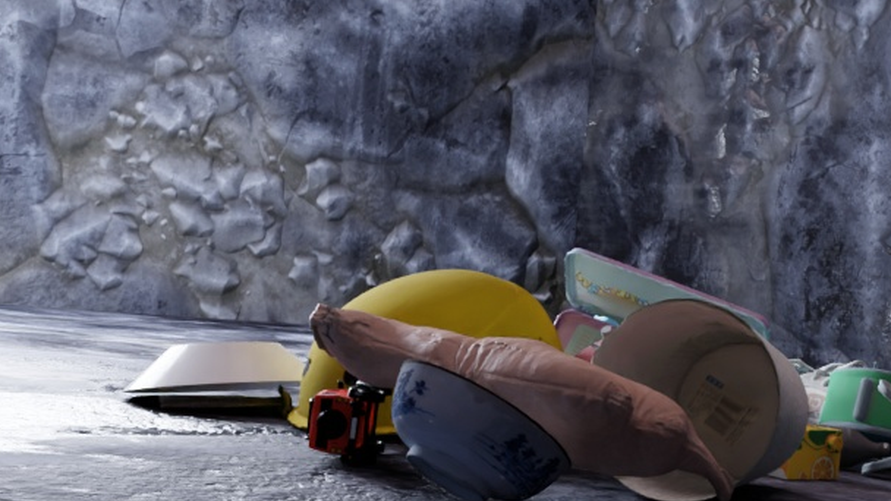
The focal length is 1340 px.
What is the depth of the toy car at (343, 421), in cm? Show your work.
Opposite edges: (356, 379), (356, 464)
Actual size parallel to the image plane ≈ 5.8 cm
Apparent size = 464 - 379 = 85 px
Depth = focal length * actual size / apparent size = 1340 * 5.8 / 85 = 91.4 cm
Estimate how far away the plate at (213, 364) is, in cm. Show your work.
Opposite edges: (128, 385), (302, 374)
Actual size parallel to the image plane ≈ 15.4 cm
Apparent size = sqrt((302 - 128)^2 + (385 - 374)^2) = 174 px
Depth = focal length * actual size / apparent size = 1340 * 15.4 / 174 = 118.6 cm
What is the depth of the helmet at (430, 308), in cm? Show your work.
Opposite edges: (286, 420), (526, 290)
Actual size parallel to the image plane ≈ 22.9 cm
Apparent size = sqrt((526 - 286)^2 + (420 - 290)^2) = 273 px
Depth = focal length * actual size / apparent size = 1340 * 22.9 / 273 = 112.4 cm
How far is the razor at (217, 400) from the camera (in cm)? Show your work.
Opposite edges: (156, 400), (294, 400)
Actual size parallel to the image plane ≈ 11.5 cm
Apparent size = 294 - 156 = 138 px
Depth = focal length * actual size / apparent size = 1340 * 11.5 / 138 = 111.7 cm
